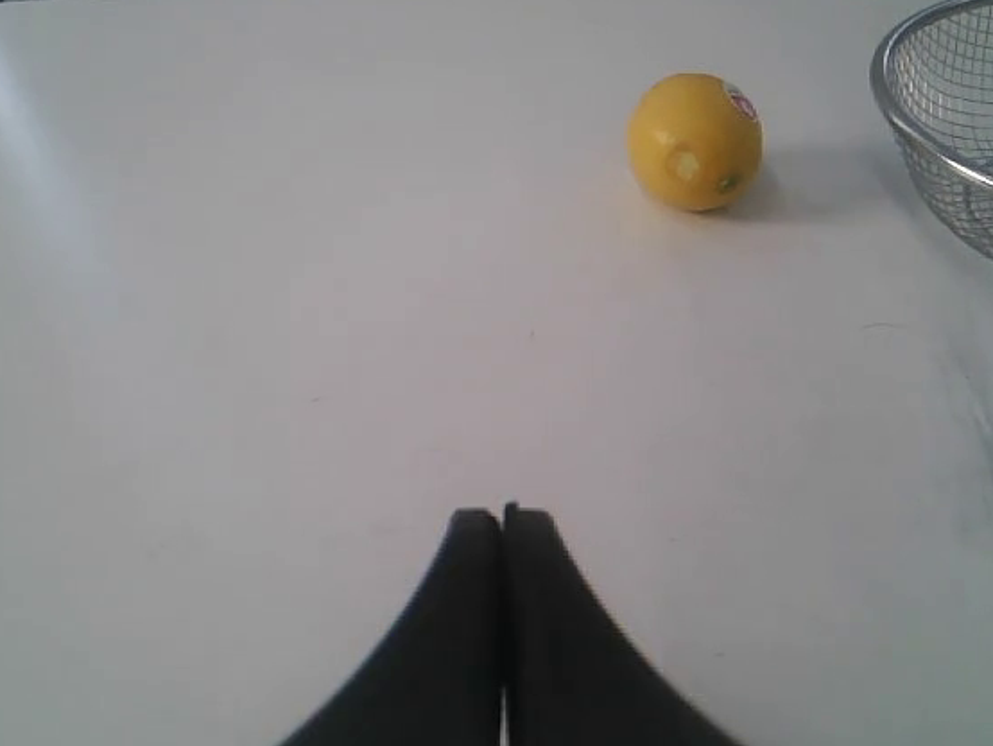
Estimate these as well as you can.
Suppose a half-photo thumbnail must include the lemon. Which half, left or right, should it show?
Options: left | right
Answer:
right
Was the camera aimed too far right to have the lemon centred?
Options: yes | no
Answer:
no
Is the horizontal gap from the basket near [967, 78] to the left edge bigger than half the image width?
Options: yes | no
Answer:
yes
